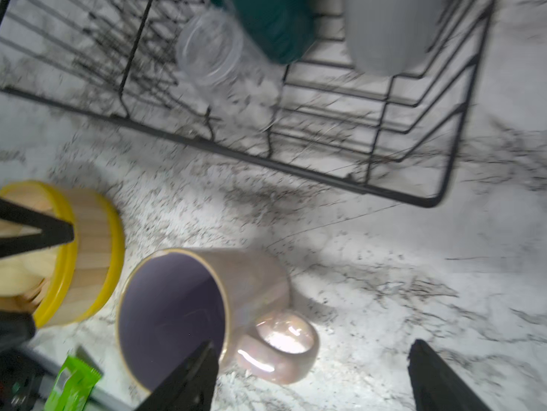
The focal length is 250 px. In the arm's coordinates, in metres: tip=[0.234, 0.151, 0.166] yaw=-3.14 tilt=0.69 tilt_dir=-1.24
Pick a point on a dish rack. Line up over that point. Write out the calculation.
Dish rack: at (362, 134)
Spot straight below the gripper: (349, 298)
Error right in the image ≈ 0.019 m
Error up in the image ≈ 0.155 m
Image right, in the arm's axes = (cos(yaw), sin(yaw)) = (cos(-3.14), sin(-3.14)) = (-1.000, -0.002)
Image up, in the arm's axes = (-sin(yaw), cos(yaw)) = (0.002, -1.000)
Move = error right × image right + error up × image up = 0.019 × (-1.000, -0.002) + 0.155 × (0.002, -1.000) = (-0.019, -0.155) m
New position = tip + move = (0.234, 0.151) + (-0.019, -0.155) = (0.215, -0.004) m
Distance to move = √((-0.019)² + (-0.155)²) = 0.156 m
Lined up before the move (within 0.02 m)? 0.156 ≥ 0.02, so no
